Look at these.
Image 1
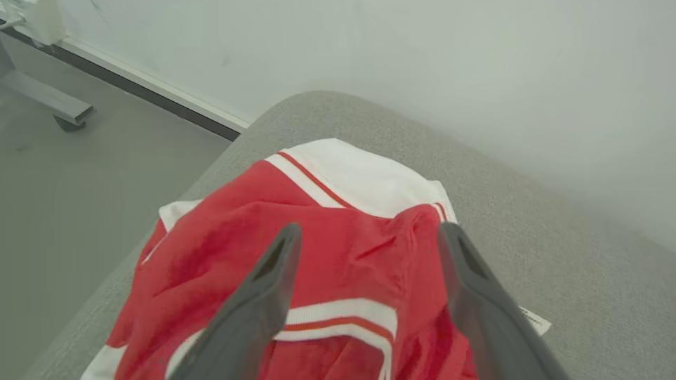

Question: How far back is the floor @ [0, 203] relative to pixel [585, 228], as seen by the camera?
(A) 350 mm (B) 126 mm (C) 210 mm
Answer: C

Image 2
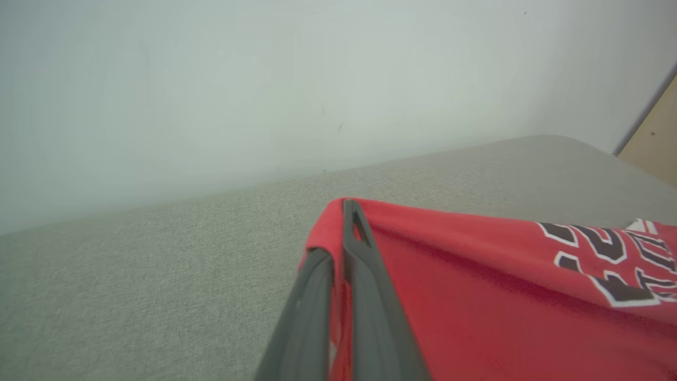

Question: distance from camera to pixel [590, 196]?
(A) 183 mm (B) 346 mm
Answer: B

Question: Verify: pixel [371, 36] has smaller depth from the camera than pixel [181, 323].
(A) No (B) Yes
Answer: A

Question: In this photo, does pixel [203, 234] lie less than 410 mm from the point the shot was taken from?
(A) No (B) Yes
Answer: B

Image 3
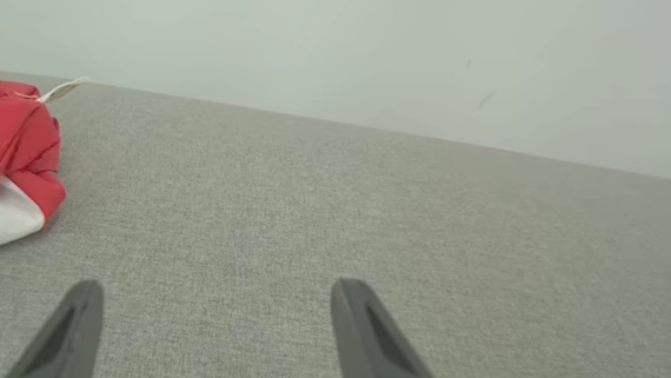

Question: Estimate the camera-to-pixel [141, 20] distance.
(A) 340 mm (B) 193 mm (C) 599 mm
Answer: C

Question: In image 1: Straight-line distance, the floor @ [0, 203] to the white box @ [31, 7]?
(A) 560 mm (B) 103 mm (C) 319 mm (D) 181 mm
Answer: C

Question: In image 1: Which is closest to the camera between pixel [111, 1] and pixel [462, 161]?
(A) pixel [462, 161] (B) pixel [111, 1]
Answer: A

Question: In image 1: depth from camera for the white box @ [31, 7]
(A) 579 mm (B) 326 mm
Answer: A

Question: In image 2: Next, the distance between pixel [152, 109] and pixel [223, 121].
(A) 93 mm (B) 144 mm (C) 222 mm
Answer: A

